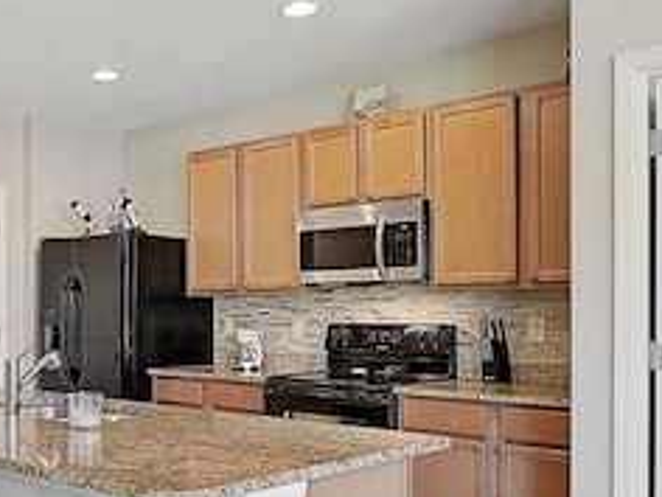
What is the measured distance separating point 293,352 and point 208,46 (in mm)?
1921

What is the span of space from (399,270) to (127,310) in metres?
1.71

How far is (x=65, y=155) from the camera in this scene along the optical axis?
5.83 metres

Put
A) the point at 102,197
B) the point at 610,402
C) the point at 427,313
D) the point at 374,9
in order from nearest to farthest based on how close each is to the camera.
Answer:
the point at 610,402
the point at 374,9
the point at 427,313
the point at 102,197

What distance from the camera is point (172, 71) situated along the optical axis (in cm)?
477

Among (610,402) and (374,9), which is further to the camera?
(374,9)

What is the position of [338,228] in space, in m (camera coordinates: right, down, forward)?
(0.01, -0.09, 4.75)

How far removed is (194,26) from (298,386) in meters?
1.80

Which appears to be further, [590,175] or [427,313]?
[427,313]

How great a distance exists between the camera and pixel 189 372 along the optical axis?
498cm

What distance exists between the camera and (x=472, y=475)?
3.80m

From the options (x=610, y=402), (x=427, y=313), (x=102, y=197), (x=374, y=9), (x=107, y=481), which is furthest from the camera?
(x=102, y=197)

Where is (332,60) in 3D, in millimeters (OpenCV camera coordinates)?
(-31, -976, 4754)

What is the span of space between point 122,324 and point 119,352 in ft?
0.57

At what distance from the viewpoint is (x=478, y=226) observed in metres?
4.29

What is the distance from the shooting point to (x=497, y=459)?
3.75 m

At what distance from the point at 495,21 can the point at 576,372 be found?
1.81 m

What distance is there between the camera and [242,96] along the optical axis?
5.45m

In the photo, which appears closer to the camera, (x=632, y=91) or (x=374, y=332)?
(x=632, y=91)

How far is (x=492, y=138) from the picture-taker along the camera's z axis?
4.25 m

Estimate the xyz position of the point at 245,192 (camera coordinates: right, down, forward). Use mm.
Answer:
(-528, -326, 5160)

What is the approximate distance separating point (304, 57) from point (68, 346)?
231cm

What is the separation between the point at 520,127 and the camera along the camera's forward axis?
4.20 metres
